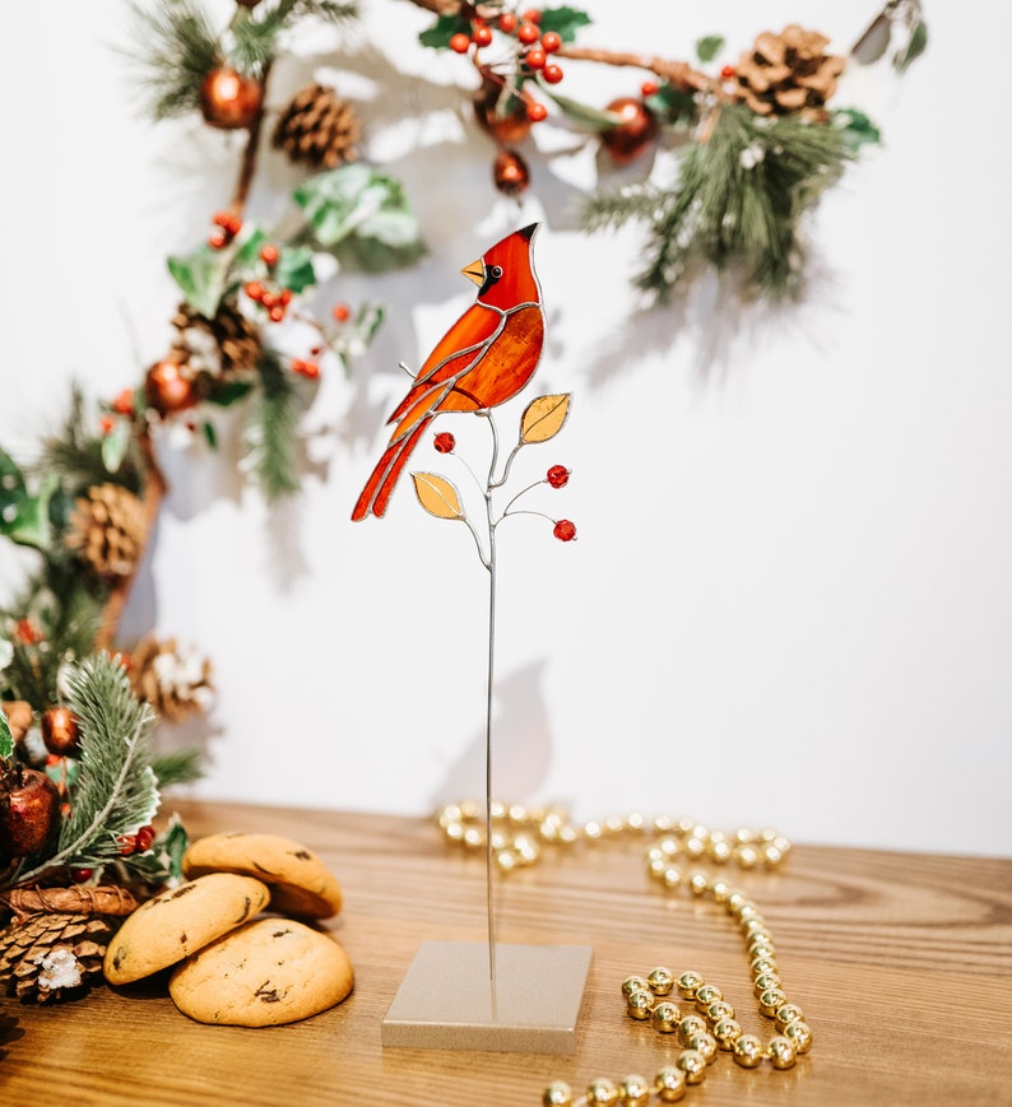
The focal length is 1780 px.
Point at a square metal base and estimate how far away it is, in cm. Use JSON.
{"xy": [470, 1005], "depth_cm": 78.2}
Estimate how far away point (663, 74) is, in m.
0.925
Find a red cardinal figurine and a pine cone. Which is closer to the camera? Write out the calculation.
Red cardinal figurine: at (469, 358), depth ≈ 79.2 cm
Pine cone: at (789, 71), depth ≈ 89.9 cm
Compare the depths: 79.2 < 89.9
Closer to the camera: red cardinal figurine
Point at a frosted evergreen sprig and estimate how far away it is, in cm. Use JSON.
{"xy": [106, 766], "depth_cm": 84.4}
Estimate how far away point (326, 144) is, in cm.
97.0
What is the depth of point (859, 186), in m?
0.938
